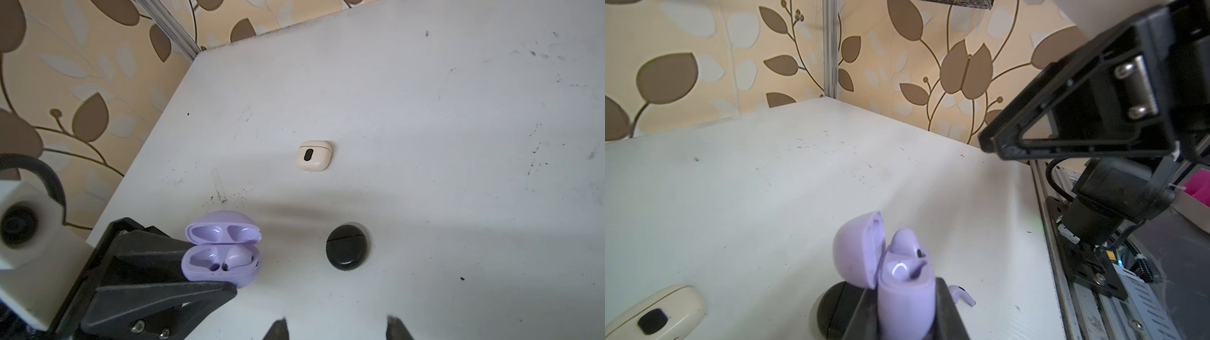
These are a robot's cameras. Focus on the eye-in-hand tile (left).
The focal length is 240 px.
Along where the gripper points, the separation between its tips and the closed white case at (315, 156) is 27 cm.
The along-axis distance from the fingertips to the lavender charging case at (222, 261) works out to 6 cm.
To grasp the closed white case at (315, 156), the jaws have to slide left.
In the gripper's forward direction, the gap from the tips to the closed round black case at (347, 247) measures 16 cm.
